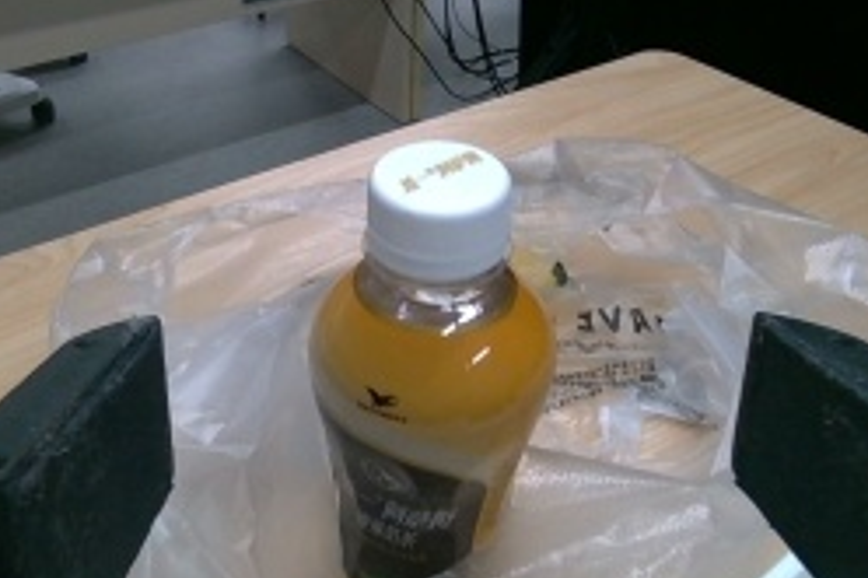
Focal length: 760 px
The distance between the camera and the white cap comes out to 153 millimeters.
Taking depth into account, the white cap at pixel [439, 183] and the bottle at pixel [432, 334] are 32 millimeters apart.
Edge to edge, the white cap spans 28 millimeters.
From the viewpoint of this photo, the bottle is 161 millimeters away.
